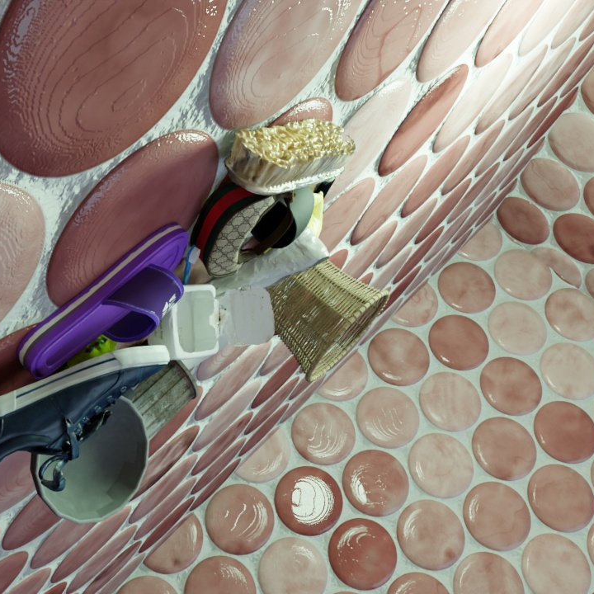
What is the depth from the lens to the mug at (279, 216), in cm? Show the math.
Opposite edges: (311, 189), (255, 250)
True size parallel to the image plane ~ 12.7 cm
Size in pixels = sqrt((311 - 255)**2 + (250 - 189)**2) = 83 px
Focal length ~ 760 px
Depth = focal length * true size / size in pixels = 760 * 12.7 / 83 = 116.3 cm
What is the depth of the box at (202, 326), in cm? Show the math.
Opposite edges: (146, 340), (269, 297)
True size parallel to the image plane ~ 18.9 cm
Size in pixels = sqrt((269 - 146)**2 + (340 - 297)**2) = 130 px
Depth = focal length * true size / size in pixels = 760 * 18.9 / 130 = 110.5 cm
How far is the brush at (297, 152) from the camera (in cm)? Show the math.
Opposite edges: (225, 166), (355, 144)
True size parallel to the image plane ~ 17.6 cm
Size in pixels = sqrt((355 - 225)**2 + (166 - 144)**2) = 132 px
Depth = focal length * true size / size in pixels = 760 * 17.6 / 132 = 101.3 cm
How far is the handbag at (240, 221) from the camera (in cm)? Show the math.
Opposite edges: (192, 227), (290, 227)
True size parallel to the image plane ~ 13.5 cm
Size in pixels = 290 - 192 = 98 px
Depth = focal length * true size / size in pixels = 760 * 13.5 / 98 = 104.7 cm
